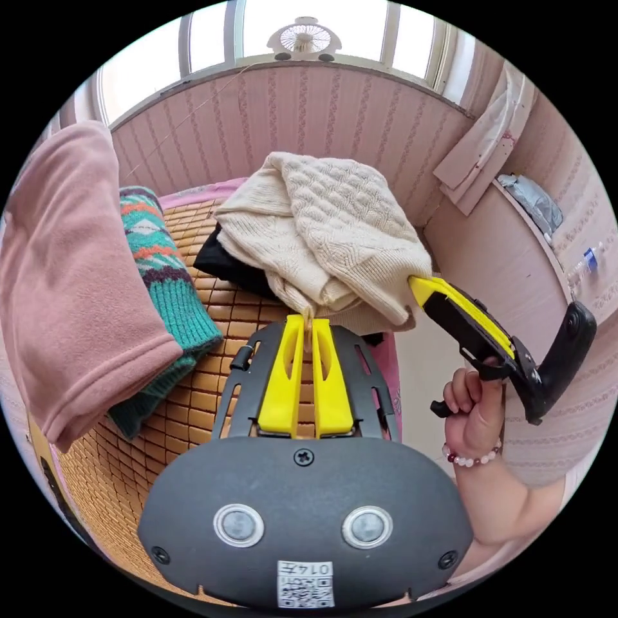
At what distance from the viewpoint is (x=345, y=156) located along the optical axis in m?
0.73

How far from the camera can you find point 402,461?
4.2 centimetres

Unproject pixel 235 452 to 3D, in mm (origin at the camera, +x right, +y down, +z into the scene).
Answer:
(-24, 44, 45)

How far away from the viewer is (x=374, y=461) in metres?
0.04

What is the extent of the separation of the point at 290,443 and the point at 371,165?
3.829ft

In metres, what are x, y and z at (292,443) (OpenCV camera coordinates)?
(-0.006, 0.041, 0.049)

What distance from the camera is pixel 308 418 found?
7.58 inches

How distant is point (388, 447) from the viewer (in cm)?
4.7

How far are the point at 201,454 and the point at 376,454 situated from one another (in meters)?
0.06

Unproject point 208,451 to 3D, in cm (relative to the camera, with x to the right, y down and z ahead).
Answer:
(-3.4, 4.5, 4.3)

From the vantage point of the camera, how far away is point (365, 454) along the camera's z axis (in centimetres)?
4.6

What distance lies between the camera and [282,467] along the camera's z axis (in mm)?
42

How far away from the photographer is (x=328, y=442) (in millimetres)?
50

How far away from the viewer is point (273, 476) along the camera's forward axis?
40mm
